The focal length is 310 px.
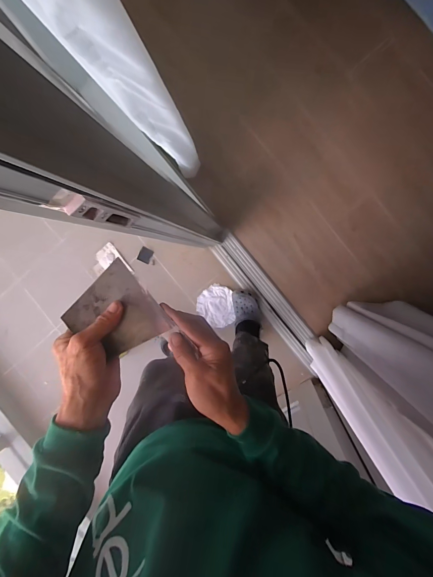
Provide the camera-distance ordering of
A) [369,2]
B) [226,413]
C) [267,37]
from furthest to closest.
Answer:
1. [267,37]
2. [369,2]
3. [226,413]

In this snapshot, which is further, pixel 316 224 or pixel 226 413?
pixel 316 224

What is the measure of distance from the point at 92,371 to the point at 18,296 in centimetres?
134.9

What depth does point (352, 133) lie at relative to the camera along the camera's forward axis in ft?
4.098

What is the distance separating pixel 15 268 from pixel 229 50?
4.364 ft

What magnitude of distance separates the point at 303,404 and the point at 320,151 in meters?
1.005

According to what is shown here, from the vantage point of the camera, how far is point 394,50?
116.3 centimetres

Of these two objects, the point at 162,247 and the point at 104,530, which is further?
the point at 162,247

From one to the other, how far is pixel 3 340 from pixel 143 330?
1.425 metres

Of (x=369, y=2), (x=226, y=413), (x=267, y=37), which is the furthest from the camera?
(x=267, y=37)

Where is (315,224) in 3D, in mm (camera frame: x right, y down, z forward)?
(397, -256, 1241)

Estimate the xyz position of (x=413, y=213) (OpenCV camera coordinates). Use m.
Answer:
(0.752, -0.289, 1.186)

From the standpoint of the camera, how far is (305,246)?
1.250 meters

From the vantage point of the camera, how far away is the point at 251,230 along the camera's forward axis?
127.7 centimetres

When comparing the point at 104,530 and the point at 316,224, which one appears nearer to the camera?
the point at 104,530

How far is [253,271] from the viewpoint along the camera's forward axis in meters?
1.305

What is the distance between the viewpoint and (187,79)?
4.318 feet

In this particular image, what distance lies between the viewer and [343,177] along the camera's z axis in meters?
1.246

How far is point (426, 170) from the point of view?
3.888 ft

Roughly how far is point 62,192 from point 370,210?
120.8 centimetres

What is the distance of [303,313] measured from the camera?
127.8 cm

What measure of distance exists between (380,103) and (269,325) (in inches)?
38.76

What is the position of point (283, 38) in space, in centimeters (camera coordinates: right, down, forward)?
(26.6, -99.7, 123.3)
